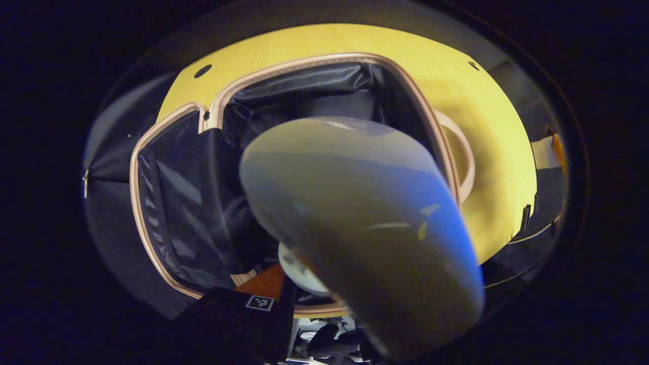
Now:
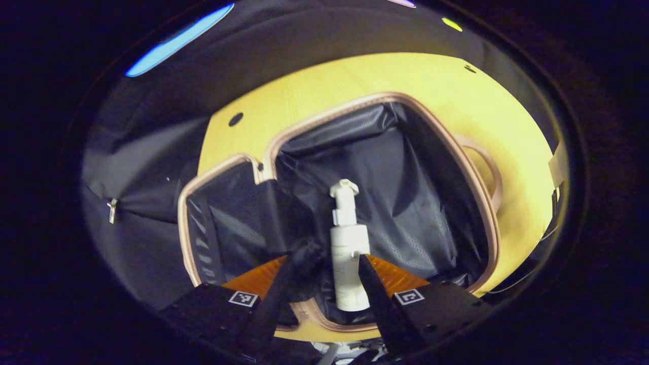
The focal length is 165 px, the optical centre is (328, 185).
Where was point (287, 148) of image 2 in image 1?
[241, 96]
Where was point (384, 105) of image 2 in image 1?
[362, 65]
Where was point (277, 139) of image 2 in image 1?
[232, 86]
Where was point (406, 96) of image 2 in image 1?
[388, 60]
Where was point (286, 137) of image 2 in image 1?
[242, 84]
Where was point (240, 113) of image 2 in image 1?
[209, 65]
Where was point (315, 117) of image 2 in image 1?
[278, 66]
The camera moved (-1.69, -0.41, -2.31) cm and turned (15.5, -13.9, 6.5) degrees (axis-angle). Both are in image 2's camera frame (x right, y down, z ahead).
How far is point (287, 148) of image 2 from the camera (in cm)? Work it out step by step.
In image 1: (241, 96)
Lens distortion: too large to triangulate
Depth ≈ 22.5 cm
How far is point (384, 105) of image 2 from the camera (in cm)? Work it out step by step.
In image 1: (362, 65)
Lens distortion: too large to triangulate
Depth ≈ 20.6 cm
